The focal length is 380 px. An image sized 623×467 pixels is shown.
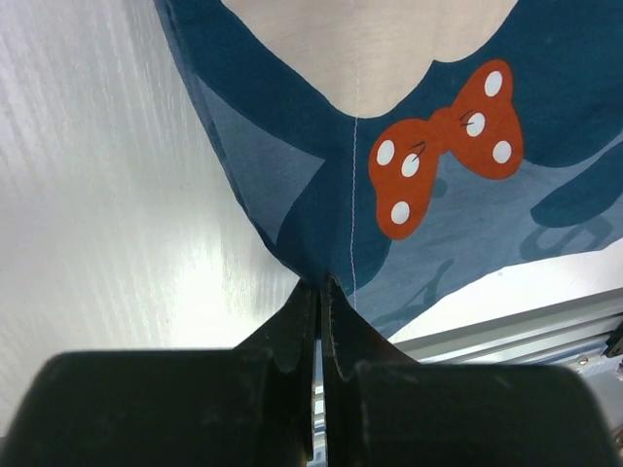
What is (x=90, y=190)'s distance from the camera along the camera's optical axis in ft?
0.448

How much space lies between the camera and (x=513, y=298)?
11.33 inches

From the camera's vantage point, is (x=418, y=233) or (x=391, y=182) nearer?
(x=391, y=182)

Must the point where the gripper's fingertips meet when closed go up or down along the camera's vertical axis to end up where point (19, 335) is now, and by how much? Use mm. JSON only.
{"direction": "down", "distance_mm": 26}

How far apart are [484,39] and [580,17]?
0.133 ft

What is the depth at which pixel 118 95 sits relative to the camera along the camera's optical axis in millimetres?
122

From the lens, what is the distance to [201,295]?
186 millimetres

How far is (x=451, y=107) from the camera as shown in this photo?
15.9cm

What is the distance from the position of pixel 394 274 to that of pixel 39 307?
0.172m

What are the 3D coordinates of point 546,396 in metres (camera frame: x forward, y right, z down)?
(0.031, 0.019, 0.013)

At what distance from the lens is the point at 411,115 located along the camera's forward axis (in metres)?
0.157

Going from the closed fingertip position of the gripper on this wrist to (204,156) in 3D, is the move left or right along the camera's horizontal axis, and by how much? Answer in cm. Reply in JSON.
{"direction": "left", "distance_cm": 4.3}

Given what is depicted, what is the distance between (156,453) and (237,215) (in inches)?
5.48

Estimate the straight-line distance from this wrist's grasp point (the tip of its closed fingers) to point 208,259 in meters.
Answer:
0.056

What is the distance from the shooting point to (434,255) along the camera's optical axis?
0.704 ft

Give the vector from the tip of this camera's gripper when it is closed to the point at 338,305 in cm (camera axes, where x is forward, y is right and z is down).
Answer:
(-4.3, 0.5, 0.1)

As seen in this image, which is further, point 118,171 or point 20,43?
point 118,171

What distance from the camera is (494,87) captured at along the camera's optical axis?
0.520 ft

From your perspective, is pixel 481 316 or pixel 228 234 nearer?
pixel 228 234

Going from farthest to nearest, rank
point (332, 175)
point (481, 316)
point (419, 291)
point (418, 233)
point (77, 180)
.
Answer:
point (481, 316) → point (419, 291) → point (418, 233) → point (332, 175) → point (77, 180)

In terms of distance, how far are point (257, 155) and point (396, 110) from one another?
0.060 meters

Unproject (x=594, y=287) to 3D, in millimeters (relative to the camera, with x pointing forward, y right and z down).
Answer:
(320, 237, 45)

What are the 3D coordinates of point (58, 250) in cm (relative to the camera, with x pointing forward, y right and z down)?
(14.7, -10.0, 0.6)

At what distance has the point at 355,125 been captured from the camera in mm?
153

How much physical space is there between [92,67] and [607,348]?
52.2 centimetres

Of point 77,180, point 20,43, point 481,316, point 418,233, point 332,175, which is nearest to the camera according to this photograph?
point 20,43

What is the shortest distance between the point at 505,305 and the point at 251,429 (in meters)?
0.304
